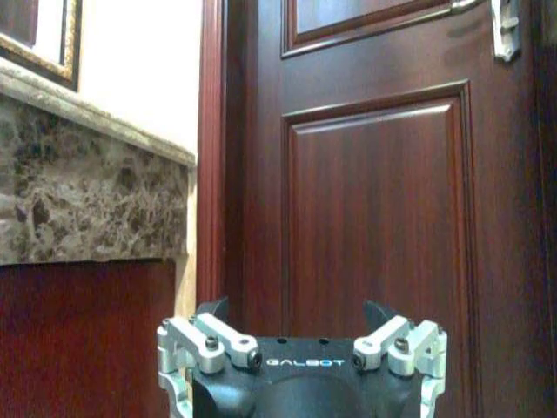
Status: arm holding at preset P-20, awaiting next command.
How far from the camera would you say point x=495, y=325 is?
59.3 centimetres

Less than 39 centimetres from the camera: is that where the marble-fronted counter at x=88, y=200 is? Write 1 for yes and 0 for no.
0

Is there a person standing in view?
No, nobody is visible.

What is the distance between the camera and point x=183, y=200?
75.2 centimetres

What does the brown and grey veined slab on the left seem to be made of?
It seems to be made of marble.

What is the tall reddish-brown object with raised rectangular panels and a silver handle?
Door

Is point x=152, y=21 more than 49 centimetres from where the picture was taken? Write 1 for yes and 0 for no.
1

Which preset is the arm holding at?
Preset P-20

